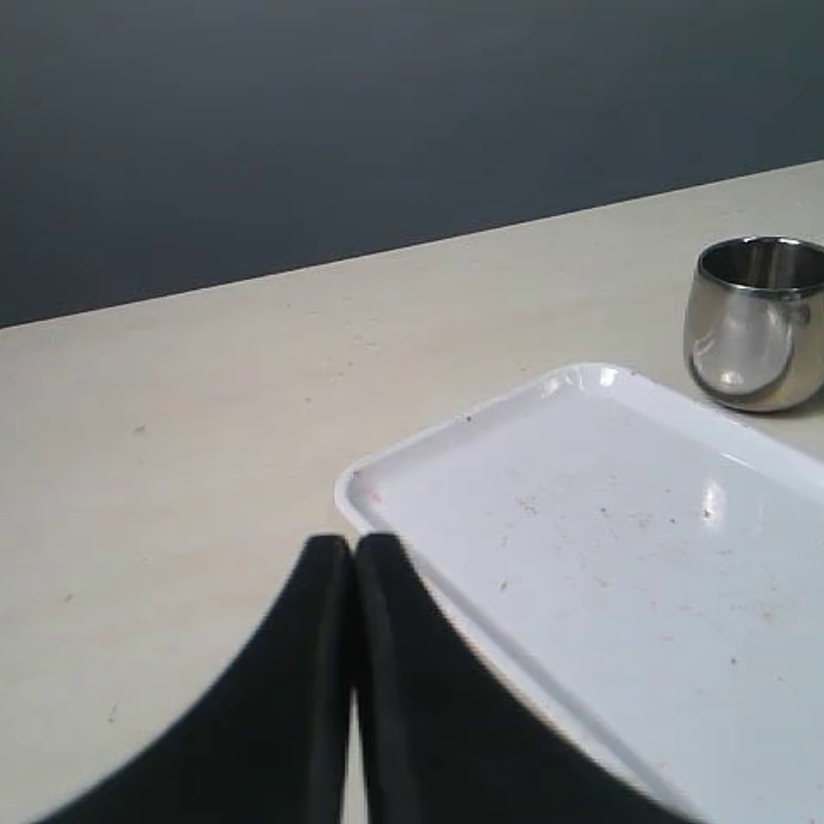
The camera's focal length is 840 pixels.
the depth at the cup at x=766, y=321?

44.0 cm.

Work out how far left or right the cup at x=766, y=321 is from the claw.

21.8 cm to the right.

